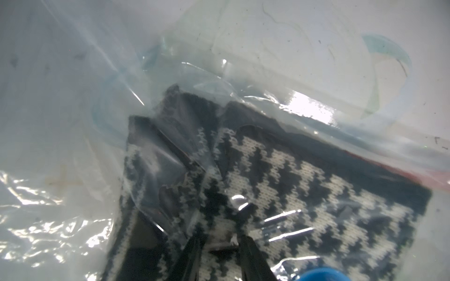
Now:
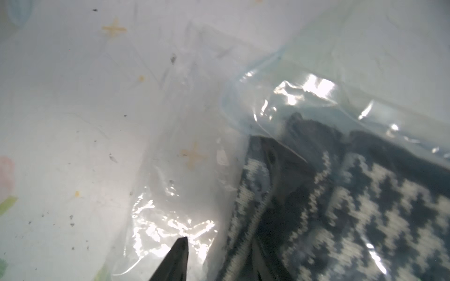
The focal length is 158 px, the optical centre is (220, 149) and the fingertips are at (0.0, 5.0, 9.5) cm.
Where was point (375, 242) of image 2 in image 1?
[246, 215]
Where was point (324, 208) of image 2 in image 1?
[199, 188]
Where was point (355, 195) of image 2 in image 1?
[224, 172]
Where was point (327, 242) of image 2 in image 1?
[201, 222]
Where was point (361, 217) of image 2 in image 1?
[232, 194]
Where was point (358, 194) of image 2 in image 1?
[227, 171]
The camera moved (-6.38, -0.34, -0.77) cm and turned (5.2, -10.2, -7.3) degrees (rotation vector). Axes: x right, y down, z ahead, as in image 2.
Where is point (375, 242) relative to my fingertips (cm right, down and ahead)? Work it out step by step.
Same point in image 1: (246, 215)
Lens distortion: small
With the camera's turn undone = (246, 215) rotated by (-5.2, 10.2, 7.3) degrees = (267, 241)
Shift in x = 267 - 375 = -108 px
Pixels from centre = 267 - 220 = 47 px
Depth = (focal length * move right - pixels from centre * move ahead) / shift = (158 * (-6.38) - 47 * (-0.77)) / (-108) = (-1008.04 - (-36.19)) / (-108) = -971.85 / (-108) = 9.0 cm
Right of the camera ~ 8.9 cm
Down from the camera ~ 5.0 cm
From the fingertips = (right, down, depth) - fingertips = (8.9, 5.0, 9.0) - (0.0, 5.0, 9.5) = (8.9, 0.0, -0.5) cm
Would closing now pinch that exact spot? no
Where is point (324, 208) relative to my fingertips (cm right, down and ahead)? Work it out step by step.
Same point in image 1: (199, 188)
Lens distortion: small
With the camera's turn undone = (199, 188) rotated by (-5.2, 10.2, 7.3) degrees = (221, 202)
Shift in x = 221 - 324 = -103 px
Pixels from centre = 221 - 220 = 1 px
Depth = (focal length * move right - pixels from centre * move ahead) / shift = (158 * (-6.38) - 1 * (-0.77)) / (-103) = (-1008.04 - (-0.77)) / (-103) = -1007.27 / (-103) = 9.8 cm
Right of the camera ~ 6.5 cm
Down from the camera ~ 3.4 cm
From the fingertips = (right, down, depth) - fingertips = (6.5, 3.4, 9.8) - (0.0, 5.0, 9.5) = (6.5, -1.6, 0.3) cm
Would closing now pinch that exact spot? no
